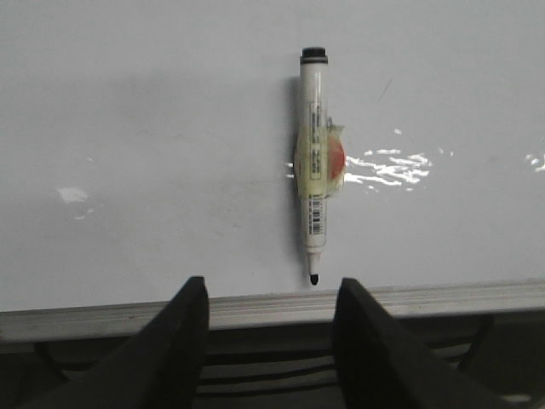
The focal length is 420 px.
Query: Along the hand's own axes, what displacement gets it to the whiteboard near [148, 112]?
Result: Left by 7.1 centimeters, up by 2.6 centimeters, forward by 15.3 centimeters
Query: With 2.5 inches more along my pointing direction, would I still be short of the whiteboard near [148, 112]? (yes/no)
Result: Yes
